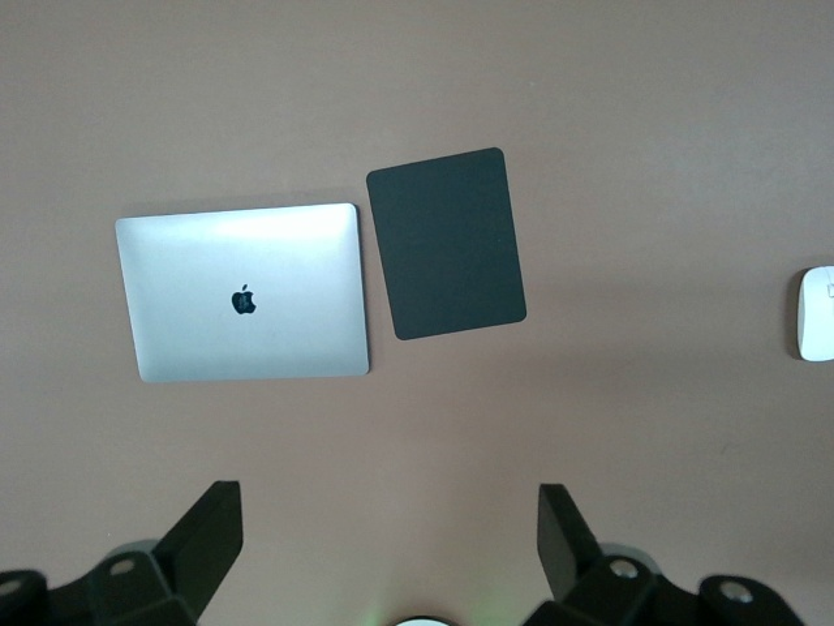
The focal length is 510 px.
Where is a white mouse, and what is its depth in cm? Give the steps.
Location: (815, 322)
Opposite edges: (815, 268), (815, 360)
Span in pixels = 360 − 268 = 92 px
Actual span ≈ 11.1 cm
Depth = focal length × actual span / span in pixels = 510 × 11.1 / 92 = 61.5 cm
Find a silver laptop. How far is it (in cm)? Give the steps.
Location: (241, 294)
Opposite edges: (127, 304), (361, 288)
Span in pixels = √((361 − 127)² + (304 − 288)²) = 235 px
Actual span ≈ 30.4 cm
Depth = focal length × actual span / span in pixels = 510 × 30.4 / 235 = 66.0 cm
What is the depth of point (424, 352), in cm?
63.5
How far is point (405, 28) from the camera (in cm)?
56.7
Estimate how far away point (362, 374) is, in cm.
64.5
